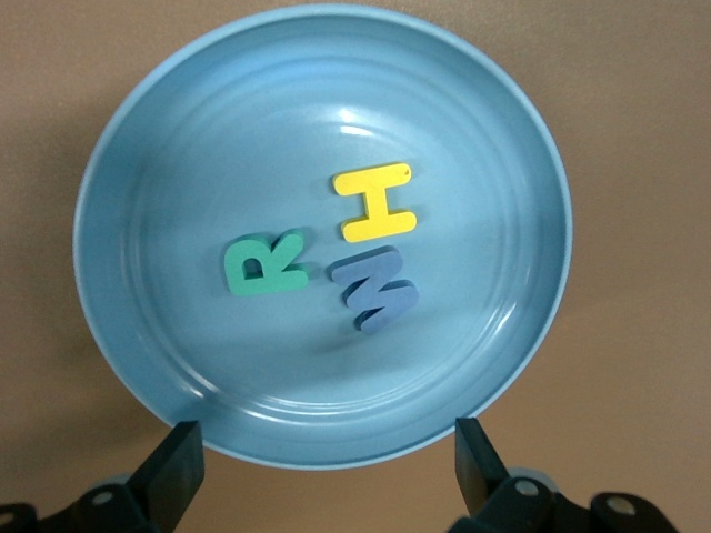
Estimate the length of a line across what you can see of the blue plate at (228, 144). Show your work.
Physical size ≈ 19.1 cm
Opposite edges: (74, 237), (571, 237)
Size in pixels = 571 − 74 = 497 px
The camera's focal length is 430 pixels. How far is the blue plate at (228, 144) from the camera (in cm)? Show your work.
Distance from the camera = focal length × physical size / size in pixels = 430 × 19.1 / 497 = 16.5 cm
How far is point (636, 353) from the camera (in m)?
0.244
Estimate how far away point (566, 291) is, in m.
0.221
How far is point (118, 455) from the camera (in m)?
0.219
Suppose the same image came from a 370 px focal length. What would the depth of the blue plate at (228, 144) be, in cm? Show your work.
Distance from the camera = focal length × physical size / size in pixels = 370 × 19.1 / 497 = 14.2 cm
